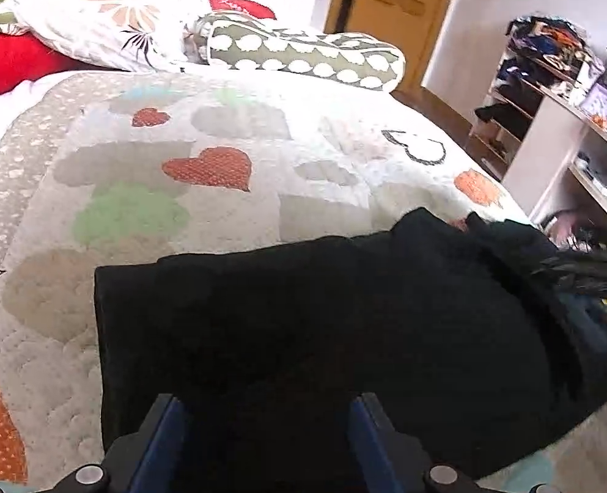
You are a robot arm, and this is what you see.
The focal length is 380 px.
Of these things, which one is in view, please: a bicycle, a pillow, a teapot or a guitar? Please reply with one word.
Pillow
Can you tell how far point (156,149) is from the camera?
approximately 0.373 m
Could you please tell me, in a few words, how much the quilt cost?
I can't tell from a photo.
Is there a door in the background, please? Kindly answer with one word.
Yes
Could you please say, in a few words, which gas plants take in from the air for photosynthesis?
Carbon dioxide
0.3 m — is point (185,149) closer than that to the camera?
nope
